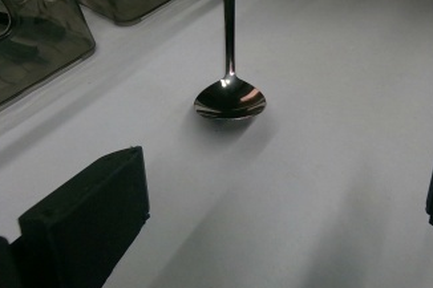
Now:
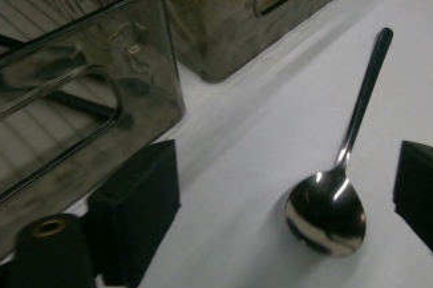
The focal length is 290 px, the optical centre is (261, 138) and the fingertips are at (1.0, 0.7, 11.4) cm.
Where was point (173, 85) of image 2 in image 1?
[79, 24]
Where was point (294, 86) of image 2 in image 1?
[200, 24]
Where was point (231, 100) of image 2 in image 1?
[142, 37]
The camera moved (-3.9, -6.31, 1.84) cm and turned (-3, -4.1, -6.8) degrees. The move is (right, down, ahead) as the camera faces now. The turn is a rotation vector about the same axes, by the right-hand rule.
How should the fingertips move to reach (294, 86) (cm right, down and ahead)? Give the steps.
In image 1: (200, 24)
Lens distortion: small
With the camera's turn undone = (200, 24) rotated by (3, 4.1, 6.8) degrees = (235, 2)
Parallax in y = 2 − 86 = -84 px
Pixels from centre = 2 − 138 = -136 px
Depth = (focal length × move down − pixels from centre × move ahead) / parallax = (290 × (-6.31) − (-136) × 1.84) / (-84) = (-1829.9 − (-250.24)) / (-84) = -1579.66 / (-84) = 18.8 cm
Right of the camera = (x − centre x) × depth / focal length = (294 − 261) × 18.8 / 290 = 2.1 cm
Down from the camera = (y − centre y) × depth / focal length = (86 − 138) × 18.8 / 290 = -3.4 cm
Offset = (right, down, depth) − fingertips = (2.1, -3.4, 18.8) − (1.0, 0.7, 11.4) = (1.1, -4.1, 7.4) cm
Between the fingers? no
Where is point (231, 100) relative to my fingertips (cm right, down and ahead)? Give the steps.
In image 1: (142, 37)
Lens distortion: small
With the camera's turn undone = (142, 37) rotated by (3, 4.1, 6.8) degrees = (177, 10)
Parallax in y = 10 − 100 = -90 px
Pixels from centre = 10 − 138 = -128 px
Depth = (focal length × move down − pixels from centre × move ahead) / parallax = (290 × (-6.31) − (-128) × 1.84) / (-90) = (-1829.9 − (-235.52)) / (-90) = -1594.38 / (-90) = 17.7 cm
Right of the camera = (x − centre x) × depth / focal length = (231 − 261) × 17.7 / 290 = -1.8 cm
Down from the camera = (y − centre y) × depth / focal length = (100 − 138) × 17.7 / 290 = -2.3 cm
Offset = (right, down, depth) − fingertips = (-1.8, -2.3, 17.7) − (1.0, 0.7, 11.4) = (-2.8, -3.0, 6.3) cm
Between the fingers? no
